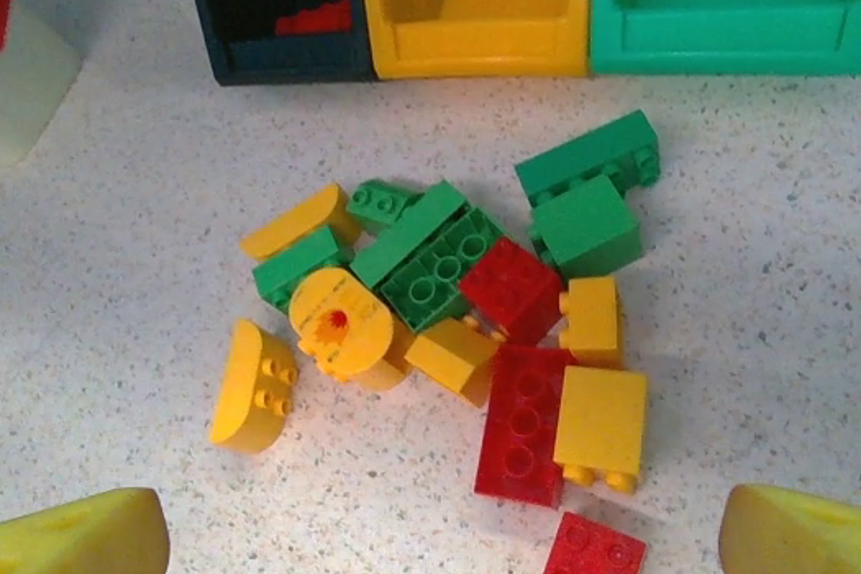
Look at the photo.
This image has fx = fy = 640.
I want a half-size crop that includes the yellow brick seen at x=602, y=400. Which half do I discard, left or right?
left
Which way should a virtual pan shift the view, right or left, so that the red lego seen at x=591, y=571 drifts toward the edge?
left
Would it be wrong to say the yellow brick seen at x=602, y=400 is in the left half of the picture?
yes
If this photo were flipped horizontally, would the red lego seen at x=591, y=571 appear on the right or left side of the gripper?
left
